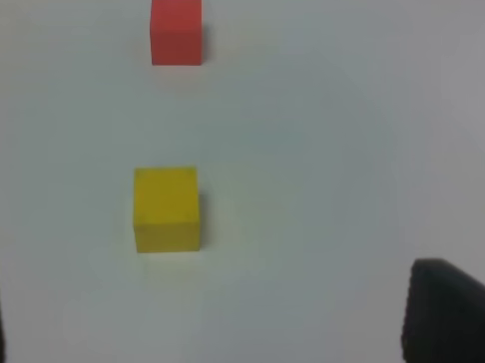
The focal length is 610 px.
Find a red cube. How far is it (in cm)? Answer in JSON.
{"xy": [177, 14], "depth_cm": 47.2}
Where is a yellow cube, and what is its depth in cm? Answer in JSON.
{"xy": [166, 191], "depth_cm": 38.0}
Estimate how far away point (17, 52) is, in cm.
51.0
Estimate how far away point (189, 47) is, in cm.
48.1
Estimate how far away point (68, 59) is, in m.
0.505
